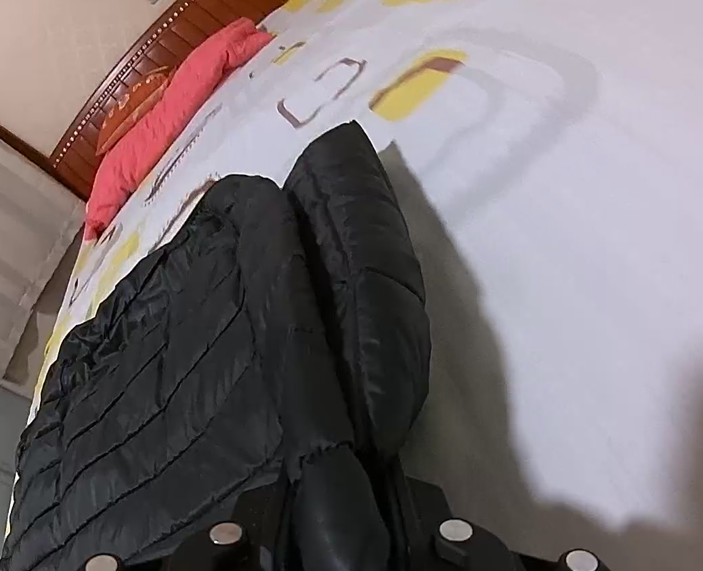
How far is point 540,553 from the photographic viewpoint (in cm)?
9.1

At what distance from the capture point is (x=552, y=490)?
100mm

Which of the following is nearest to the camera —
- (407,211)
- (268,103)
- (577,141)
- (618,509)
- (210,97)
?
(618,509)

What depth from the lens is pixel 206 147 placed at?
66.4cm

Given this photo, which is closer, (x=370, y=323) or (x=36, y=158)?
(x=370, y=323)

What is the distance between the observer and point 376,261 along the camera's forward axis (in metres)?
0.142

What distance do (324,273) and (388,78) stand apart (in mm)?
251

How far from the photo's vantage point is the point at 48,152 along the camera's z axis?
4.963 ft

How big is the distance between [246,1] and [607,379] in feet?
6.050

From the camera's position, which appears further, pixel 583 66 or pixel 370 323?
pixel 583 66

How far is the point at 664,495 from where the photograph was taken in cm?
7.9

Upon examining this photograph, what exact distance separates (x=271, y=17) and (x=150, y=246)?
4.228 feet

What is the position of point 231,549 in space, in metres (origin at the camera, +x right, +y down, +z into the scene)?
(-0.023, 0.048, 0.064)

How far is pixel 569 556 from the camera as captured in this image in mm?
59

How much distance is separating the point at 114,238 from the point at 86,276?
17.0cm

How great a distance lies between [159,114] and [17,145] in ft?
3.094

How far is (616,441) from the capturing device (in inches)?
3.82

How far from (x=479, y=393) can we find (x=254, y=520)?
88 millimetres

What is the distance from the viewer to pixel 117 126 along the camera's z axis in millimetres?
1228

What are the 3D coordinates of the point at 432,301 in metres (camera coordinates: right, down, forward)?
(0.034, 0.006, 0.172)

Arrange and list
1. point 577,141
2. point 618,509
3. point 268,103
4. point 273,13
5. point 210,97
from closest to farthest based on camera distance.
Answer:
point 618,509 < point 577,141 < point 268,103 < point 210,97 < point 273,13

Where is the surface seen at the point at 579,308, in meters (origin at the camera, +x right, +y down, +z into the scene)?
(0.079, 0.005, 0.129)

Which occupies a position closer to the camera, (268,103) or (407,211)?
(407,211)
